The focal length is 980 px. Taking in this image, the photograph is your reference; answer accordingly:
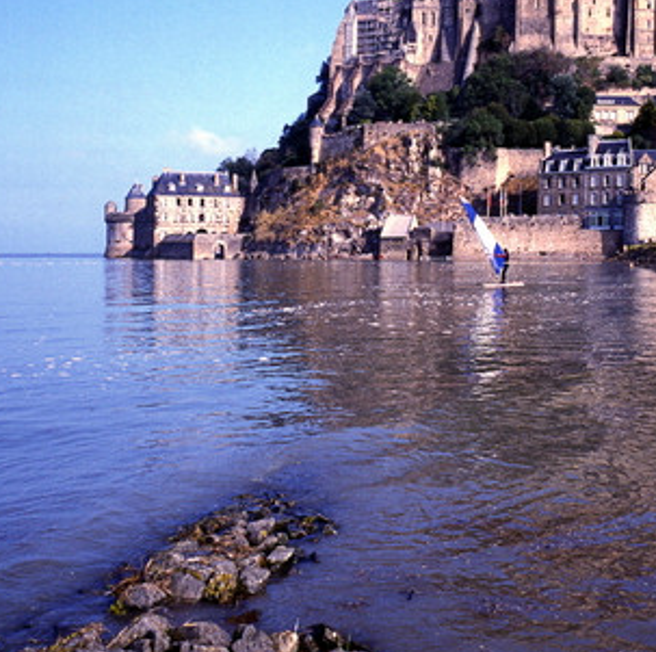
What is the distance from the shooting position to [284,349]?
29.3m

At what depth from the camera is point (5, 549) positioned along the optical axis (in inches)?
439

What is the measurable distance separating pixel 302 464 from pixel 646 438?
16.7ft

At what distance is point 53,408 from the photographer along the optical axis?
20378 millimetres

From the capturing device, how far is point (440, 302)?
4819cm

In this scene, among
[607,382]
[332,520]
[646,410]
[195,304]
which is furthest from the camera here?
[195,304]

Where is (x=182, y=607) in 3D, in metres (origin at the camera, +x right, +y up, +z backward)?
(-1.20, -2.39, -9.06)

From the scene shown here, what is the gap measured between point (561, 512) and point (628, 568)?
6.20 feet

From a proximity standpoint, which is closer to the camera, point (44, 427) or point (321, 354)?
point (44, 427)

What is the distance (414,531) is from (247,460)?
4.71m

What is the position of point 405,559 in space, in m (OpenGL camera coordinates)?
(0.79, -2.25, -9.82)

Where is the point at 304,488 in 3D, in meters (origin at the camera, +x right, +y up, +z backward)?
(-0.25, -2.04, -12.98)

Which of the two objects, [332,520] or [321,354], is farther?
[321,354]

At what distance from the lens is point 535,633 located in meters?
7.83

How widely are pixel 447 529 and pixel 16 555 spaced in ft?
14.5

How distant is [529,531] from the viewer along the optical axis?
1033cm

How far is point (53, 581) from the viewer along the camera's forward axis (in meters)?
10.1

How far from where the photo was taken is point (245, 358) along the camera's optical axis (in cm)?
2760

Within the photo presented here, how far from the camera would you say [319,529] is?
36.1 ft

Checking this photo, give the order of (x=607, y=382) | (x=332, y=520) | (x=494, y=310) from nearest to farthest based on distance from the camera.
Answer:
1. (x=332, y=520)
2. (x=607, y=382)
3. (x=494, y=310)

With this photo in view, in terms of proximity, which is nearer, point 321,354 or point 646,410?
point 646,410

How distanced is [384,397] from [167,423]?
4186 mm

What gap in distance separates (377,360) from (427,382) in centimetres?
440
